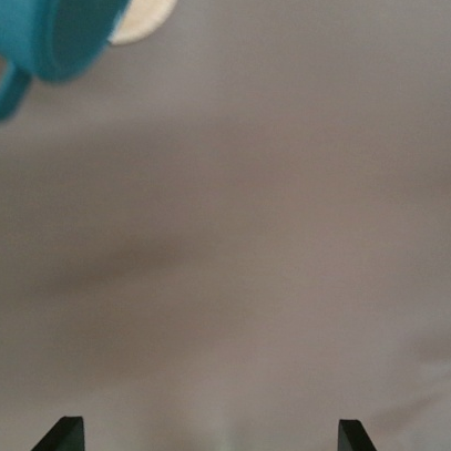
**Question:** vertical distance from gripper axis to the cup at x=32, y=26 (end-effector frame)?
A) 183 millimetres up
B) 183 millimetres down
**Answer:** A

**Question:** How far forward until the jaws are level with the cup at x=32, y=26?
A) 44 millimetres
B) 80 millimetres
**Answer:** B

**Question:** Do you need to move left to be aligned with the cup at x=32, y=26?
A) Yes
B) No
**Answer:** A

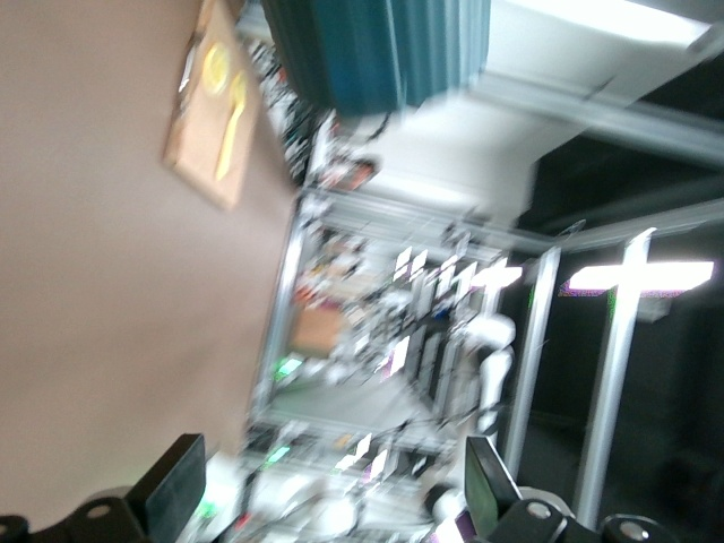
**Question:** vertical distance from gripper axis to the cup at x=379, y=52 (end-effector frame)?
A) 130 millimetres up
B) 130 millimetres down
**Answer:** A

**Question:** Do you need to move left to be aligned with the cup at x=379, y=52?
A) Yes
B) No
**Answer:** B

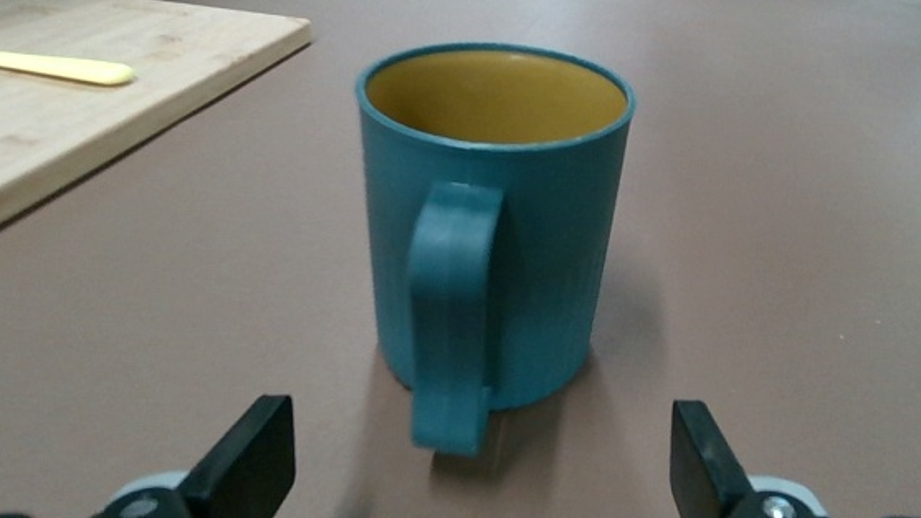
**Question:** vertical distance from gripper axis to the cup at x=493, y=230 (end-effector frame)?
A) 49 millimetres down
B) 49 millimetres up
**Answer:** B

